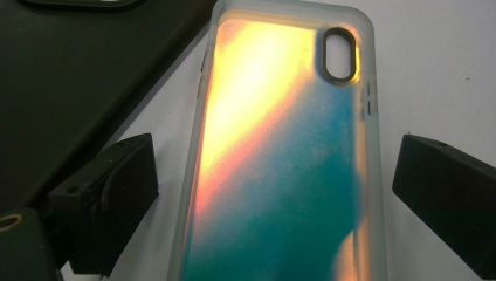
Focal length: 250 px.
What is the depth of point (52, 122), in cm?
9.1
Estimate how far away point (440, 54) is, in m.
0.13
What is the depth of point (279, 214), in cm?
9.8
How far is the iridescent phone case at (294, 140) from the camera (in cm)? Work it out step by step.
Real span ≈ 8.2 cm
Opposite edges: (190, 140), (379, 140)
Span in pixels = 379 - 190 = 189 px
Depth = focal length · real span / span in pixels = 250 · 8.2 / 189 = 10.8 cm
